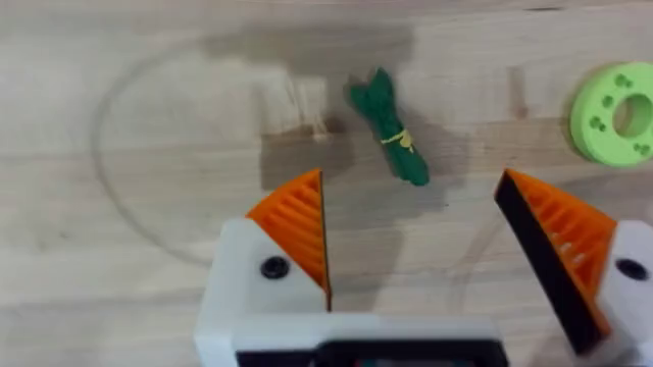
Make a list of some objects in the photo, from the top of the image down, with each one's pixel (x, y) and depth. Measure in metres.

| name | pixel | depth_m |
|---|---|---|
| green cloth bundle | [375, 101] | 0.326 |
| light green plastic ring | [592, 128] | 0.328 |

